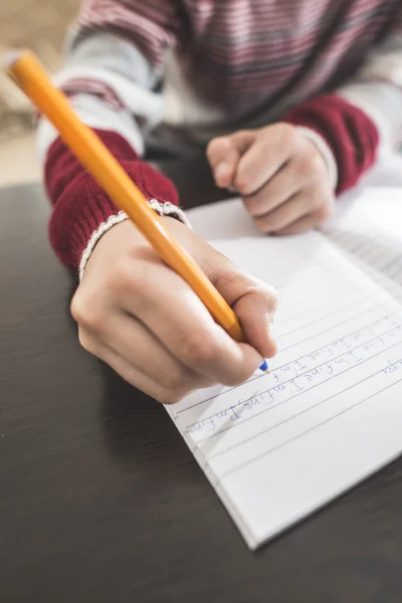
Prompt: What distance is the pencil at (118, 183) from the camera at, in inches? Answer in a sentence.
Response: Relative to the camera, the pencil at (118, 183) sits at a depth of 8.1 in.

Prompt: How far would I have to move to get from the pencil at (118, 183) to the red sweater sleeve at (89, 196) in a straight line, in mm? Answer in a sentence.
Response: The Euclidean distance from the pencil at (118, 183) to the red sweater sleeve at (89, 196) measures 98 mm.

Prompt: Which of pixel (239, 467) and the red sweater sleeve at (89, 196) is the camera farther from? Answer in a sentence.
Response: Out of pixel (239, 467) and the red sweater sleeve at (89, 196), the one further from the camera is the red sweater sleeve at (89, 196).

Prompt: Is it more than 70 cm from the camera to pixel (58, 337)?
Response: No

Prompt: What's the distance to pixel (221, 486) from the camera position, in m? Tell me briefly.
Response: In camera coordinates, pixel (221, 486) has a depth of 0.225 m.

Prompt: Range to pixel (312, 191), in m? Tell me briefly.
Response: The distance from the camera to pixel (312, 191) is 0.376 m.

